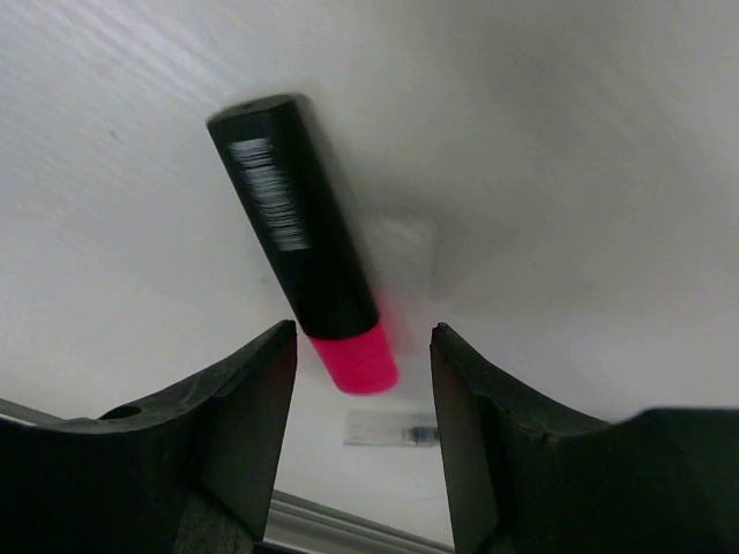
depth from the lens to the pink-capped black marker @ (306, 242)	12 centimetres
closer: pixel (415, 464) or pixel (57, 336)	pixel (57, 336)
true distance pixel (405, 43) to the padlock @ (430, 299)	not in the image
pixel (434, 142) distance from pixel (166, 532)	10 centimetres
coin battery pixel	not found
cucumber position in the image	no cucumber in view
